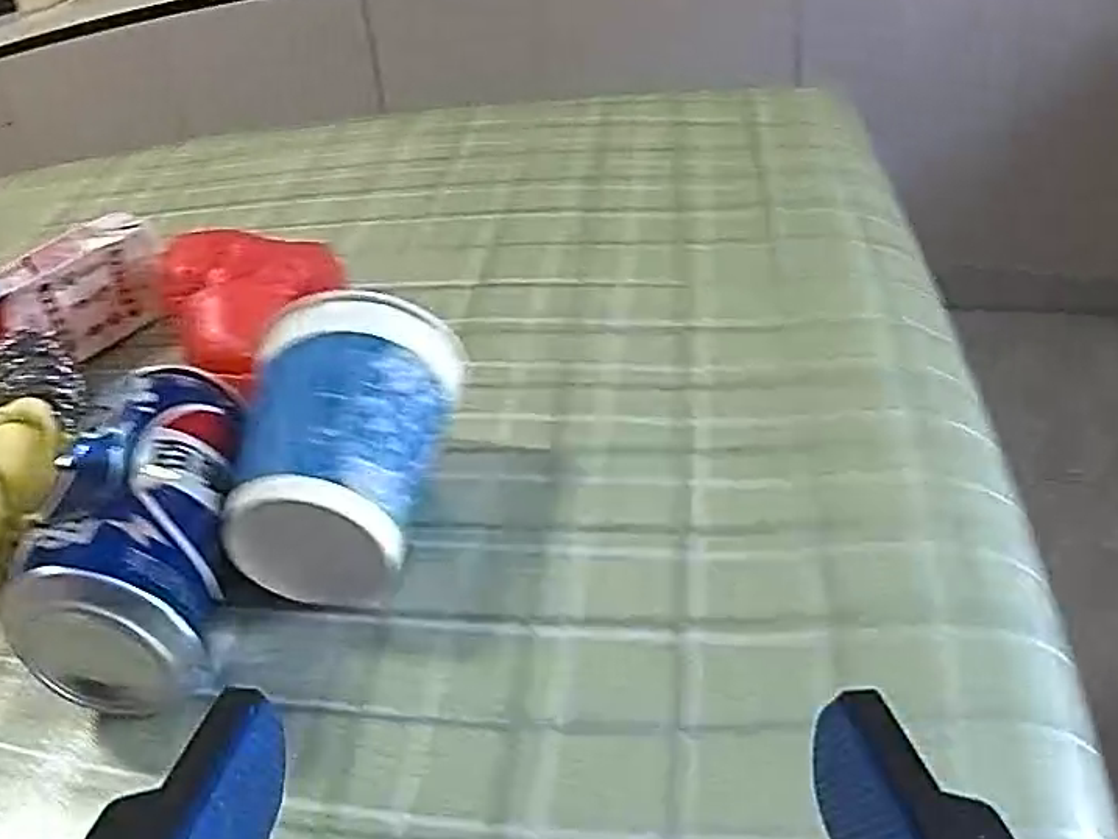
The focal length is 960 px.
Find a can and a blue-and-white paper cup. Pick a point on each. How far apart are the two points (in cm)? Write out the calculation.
Can: pixel (106, 602), depth: about 22.8 cm
Blue-and-white paper cup: pixel (357, 370), depth: about 28.5 cm
Difference in the image plane: about 8.5 cm
Depth difference = 28.5 - 22.8 = 5.7 cm
Straight-line distance = sqrt(difference in the image plane^2 + depth difference^2) = sqrt(8.5^2 + 5.7^2) = 10.2 cm
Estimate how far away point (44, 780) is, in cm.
24.5
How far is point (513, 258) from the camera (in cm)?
44.3
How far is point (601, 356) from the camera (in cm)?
37.6
